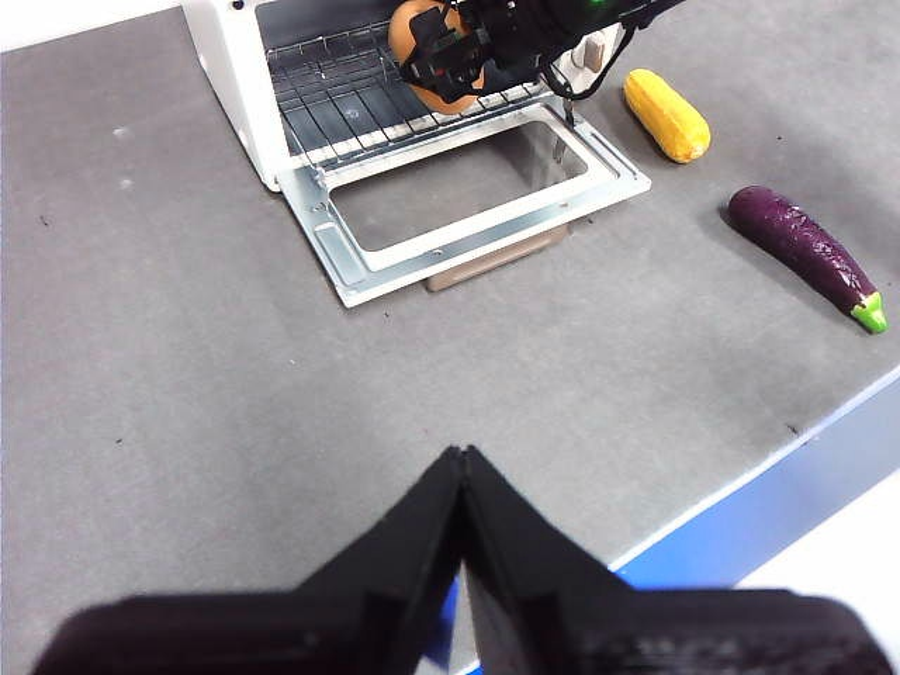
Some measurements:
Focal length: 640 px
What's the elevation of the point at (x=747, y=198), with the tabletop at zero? Relative to the tabletop, the height of the point at (x=747, y=198) is 2.5cm.
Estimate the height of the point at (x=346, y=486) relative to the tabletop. The point at (x=346, y=486) is 0.0cm above the tabletop.
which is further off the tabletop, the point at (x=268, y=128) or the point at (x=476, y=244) The one that's higher is the point at (x=268, y=128).
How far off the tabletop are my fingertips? The fingertips are 31.9cm off the tabletop.
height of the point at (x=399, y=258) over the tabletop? The point at (x=399, y=258) is 5.0cm above the tabletop.
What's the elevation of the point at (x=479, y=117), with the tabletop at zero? The point at (x=479, y=117) is 4.1cm above the tabletop.
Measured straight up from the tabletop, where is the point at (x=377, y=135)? Relative to the tabletop, the height of the point at (x=377, y=135) is 4.5cm.
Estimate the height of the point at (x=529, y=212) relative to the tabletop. Relative to the tabletop, the height of the point at (x=529, y=212) is 5.0cm.
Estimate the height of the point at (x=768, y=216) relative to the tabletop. Relative to the tabletop, the height of the point at (x=768, y=216) is 2.9cm.
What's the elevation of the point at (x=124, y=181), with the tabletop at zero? The point at (x=124, y=181) is 0.0cm above the tabletop.
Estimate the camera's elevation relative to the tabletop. The lens's height over the tabletop is 43.9cm.
